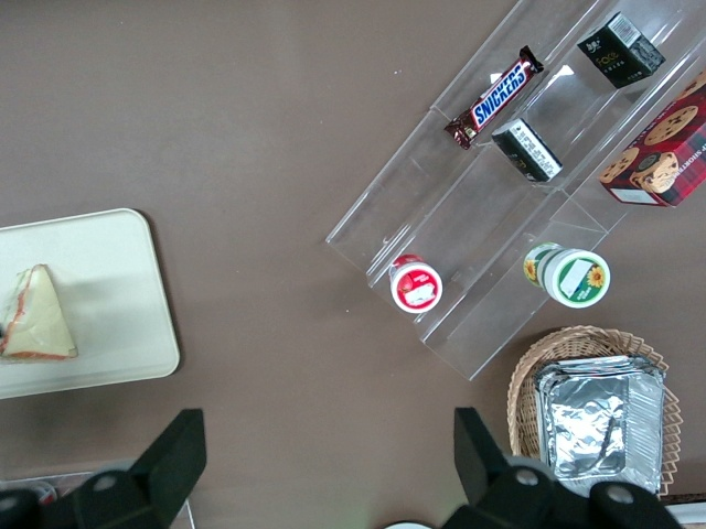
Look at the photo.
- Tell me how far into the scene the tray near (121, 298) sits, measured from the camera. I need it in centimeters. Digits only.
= 63.8
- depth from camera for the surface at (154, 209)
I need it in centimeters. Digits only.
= 61.2
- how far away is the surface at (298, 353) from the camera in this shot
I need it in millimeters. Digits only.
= 649
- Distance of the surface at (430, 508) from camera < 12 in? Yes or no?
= No
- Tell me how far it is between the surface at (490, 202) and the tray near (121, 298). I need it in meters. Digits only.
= 0.543
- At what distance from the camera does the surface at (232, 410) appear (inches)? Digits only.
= 26.3
